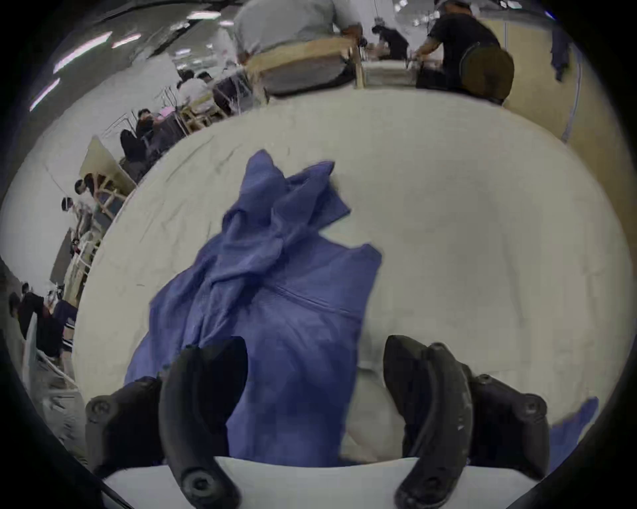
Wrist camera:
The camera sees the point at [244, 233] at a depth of 197 millimeters.
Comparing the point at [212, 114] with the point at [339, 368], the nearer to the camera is the point at [339, 368].
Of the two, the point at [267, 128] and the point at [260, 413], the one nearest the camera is the point at [260, 413].
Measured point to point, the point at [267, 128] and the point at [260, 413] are 459 millimeters apart.
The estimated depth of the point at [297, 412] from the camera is 115 millimeters.
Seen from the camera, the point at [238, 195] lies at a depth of 212 millimeters.
